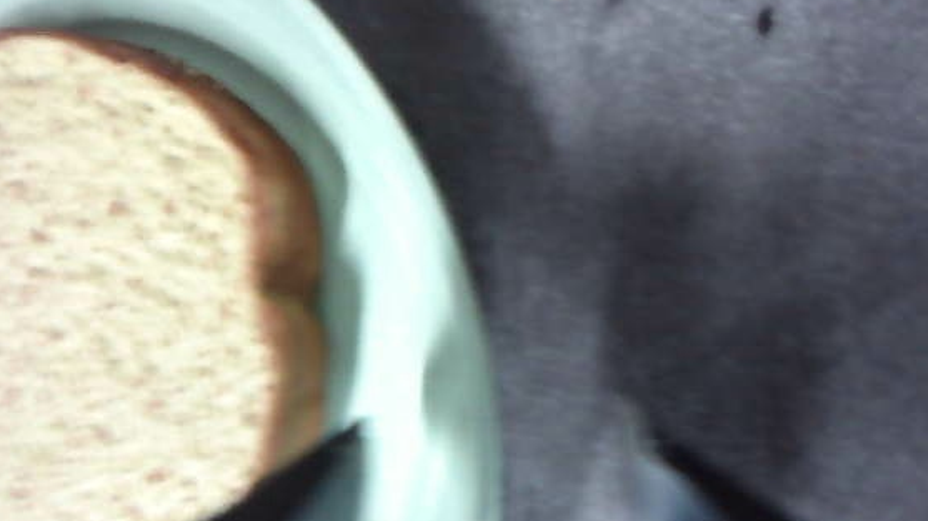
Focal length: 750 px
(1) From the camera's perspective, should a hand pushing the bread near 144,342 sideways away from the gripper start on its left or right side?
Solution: right
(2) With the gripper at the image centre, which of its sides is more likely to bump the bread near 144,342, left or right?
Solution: left
